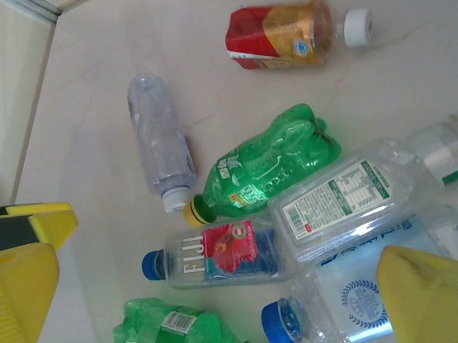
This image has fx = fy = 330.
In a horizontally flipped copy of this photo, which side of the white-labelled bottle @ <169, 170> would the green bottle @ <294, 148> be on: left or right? left
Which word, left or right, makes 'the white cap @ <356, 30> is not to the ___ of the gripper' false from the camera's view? right
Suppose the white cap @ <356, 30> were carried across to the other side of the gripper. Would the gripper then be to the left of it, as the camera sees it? no
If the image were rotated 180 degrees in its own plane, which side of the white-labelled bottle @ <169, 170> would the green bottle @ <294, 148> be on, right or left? left
